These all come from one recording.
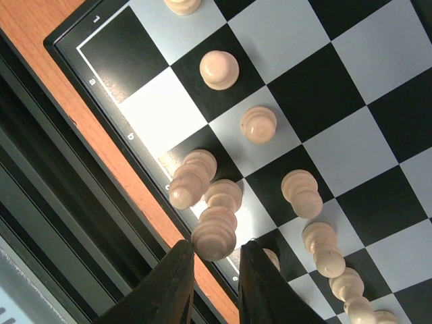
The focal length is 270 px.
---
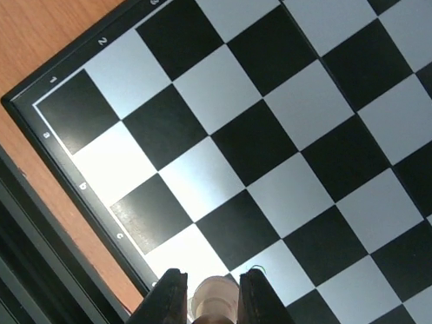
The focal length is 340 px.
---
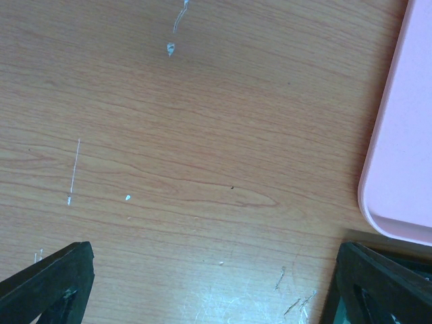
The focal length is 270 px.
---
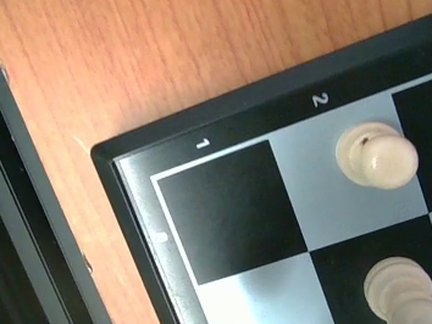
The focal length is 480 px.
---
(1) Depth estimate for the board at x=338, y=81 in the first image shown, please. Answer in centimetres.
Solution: 11.4
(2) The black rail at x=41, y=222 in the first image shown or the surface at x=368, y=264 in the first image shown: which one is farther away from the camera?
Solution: black rail at x=41, y=222 in the first image shown
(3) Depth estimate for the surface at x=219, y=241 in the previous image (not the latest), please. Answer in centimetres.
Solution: 19.4
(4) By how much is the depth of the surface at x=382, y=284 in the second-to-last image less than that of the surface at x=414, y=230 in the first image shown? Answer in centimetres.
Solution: 5.7
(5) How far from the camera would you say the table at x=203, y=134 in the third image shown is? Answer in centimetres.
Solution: 18.6
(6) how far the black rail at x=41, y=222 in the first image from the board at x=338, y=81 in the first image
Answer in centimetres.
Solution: 19.7
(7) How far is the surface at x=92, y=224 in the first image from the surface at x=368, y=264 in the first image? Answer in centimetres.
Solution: 17.0
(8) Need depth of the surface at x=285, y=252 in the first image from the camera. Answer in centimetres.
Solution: 13.8
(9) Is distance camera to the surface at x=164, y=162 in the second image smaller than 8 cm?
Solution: no
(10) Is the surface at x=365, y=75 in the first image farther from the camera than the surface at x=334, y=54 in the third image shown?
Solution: no
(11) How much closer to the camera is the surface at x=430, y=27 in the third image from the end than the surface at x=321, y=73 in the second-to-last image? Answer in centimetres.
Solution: 3.1
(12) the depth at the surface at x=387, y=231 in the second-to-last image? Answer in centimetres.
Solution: 19.1
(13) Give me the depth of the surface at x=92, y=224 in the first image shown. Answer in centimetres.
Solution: 18.0
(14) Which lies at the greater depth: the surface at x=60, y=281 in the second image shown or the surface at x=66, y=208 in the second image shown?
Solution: surface at x=60, y=281 in the second image shown
